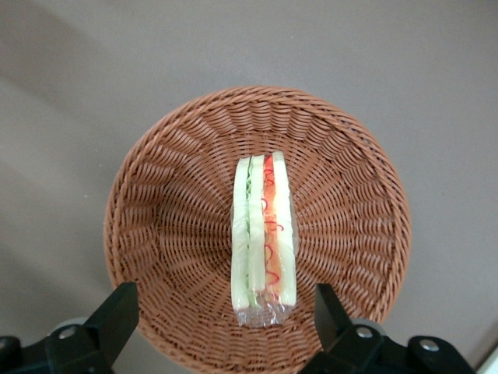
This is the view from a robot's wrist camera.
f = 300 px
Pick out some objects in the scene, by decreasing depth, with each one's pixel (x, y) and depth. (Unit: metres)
- brown wicker basket: [166, 230]; 0.329 m
- wrapped sandwich: [264, 232]; 0.241 m

